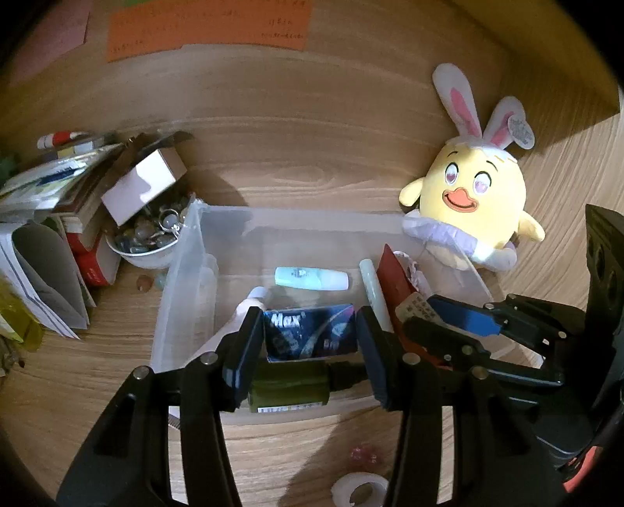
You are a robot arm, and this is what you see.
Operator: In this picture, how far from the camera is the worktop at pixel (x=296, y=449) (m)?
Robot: approx. 0.131 m
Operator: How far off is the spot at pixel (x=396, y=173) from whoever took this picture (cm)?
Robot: approx. 32.3 cm
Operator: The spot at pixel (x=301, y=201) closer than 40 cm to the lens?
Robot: yes
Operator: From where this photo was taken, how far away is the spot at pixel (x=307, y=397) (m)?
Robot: approx. 0.131 m
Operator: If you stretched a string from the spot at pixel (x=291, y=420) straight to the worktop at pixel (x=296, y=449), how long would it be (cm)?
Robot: approx. 2.5 cm
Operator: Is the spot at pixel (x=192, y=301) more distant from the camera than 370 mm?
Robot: no
